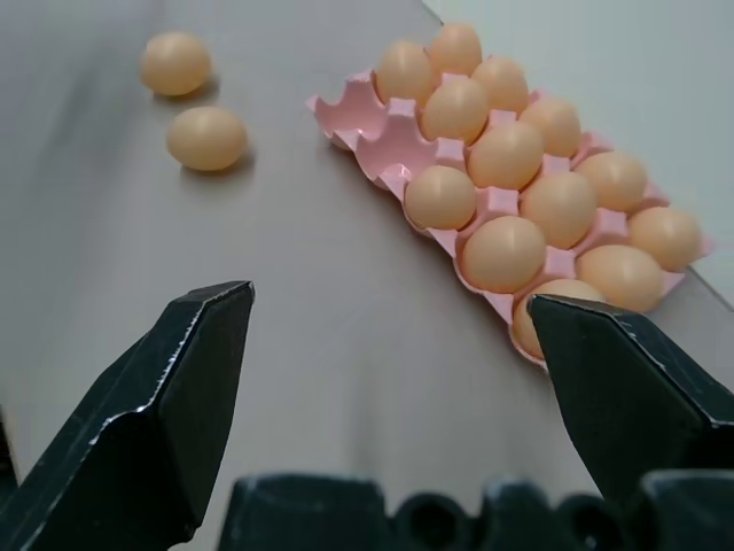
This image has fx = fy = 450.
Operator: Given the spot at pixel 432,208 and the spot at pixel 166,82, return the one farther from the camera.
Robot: The spot at pixel 166,82
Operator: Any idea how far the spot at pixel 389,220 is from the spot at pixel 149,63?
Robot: About 194 mm
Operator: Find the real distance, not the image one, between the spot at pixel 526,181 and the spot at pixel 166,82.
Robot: About 246 mm
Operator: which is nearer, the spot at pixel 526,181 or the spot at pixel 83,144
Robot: The spot at pixel 526,181
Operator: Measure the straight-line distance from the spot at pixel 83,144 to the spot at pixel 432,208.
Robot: About 241 mm
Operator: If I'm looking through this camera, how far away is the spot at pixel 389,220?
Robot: About 292 mm
